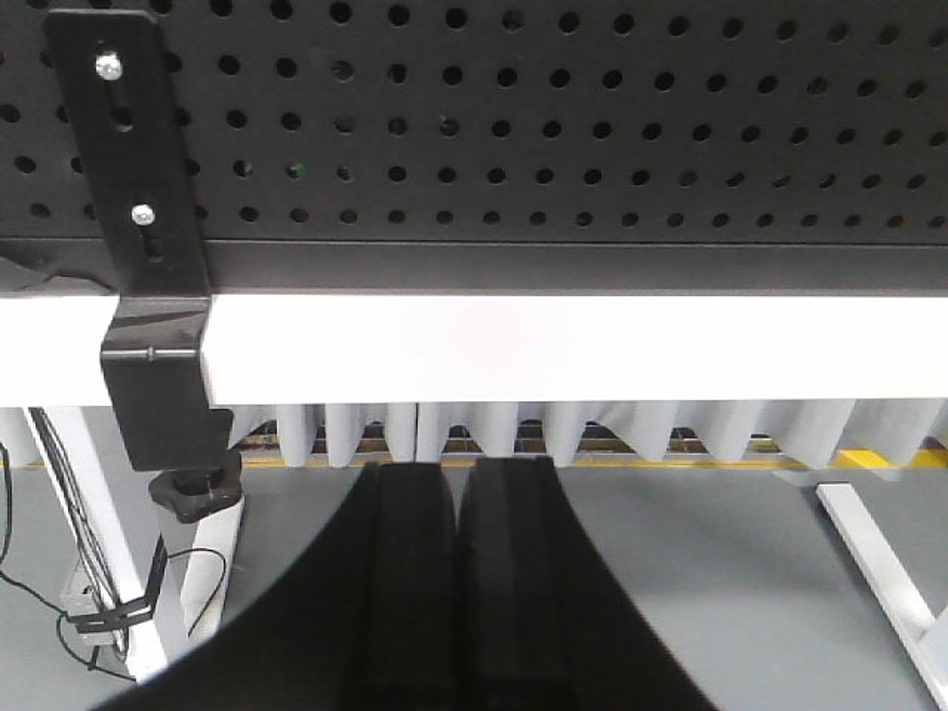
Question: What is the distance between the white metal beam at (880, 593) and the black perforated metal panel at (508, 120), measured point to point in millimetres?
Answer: 1223 mm

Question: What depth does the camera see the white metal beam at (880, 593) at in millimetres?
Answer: 1150 mm

